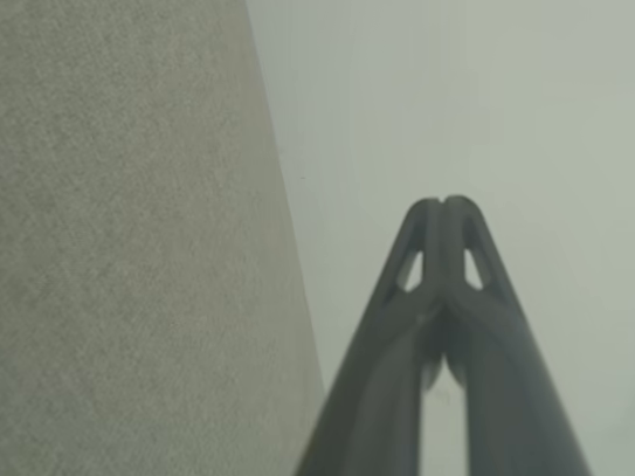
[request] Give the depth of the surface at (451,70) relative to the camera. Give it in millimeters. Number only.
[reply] 597
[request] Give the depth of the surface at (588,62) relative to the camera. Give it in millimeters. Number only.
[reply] 555
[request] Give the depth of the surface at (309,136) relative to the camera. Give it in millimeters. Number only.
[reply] 688
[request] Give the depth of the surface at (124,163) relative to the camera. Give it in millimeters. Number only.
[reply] 259
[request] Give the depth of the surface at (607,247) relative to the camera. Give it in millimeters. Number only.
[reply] 705
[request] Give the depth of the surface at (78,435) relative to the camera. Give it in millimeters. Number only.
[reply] 243
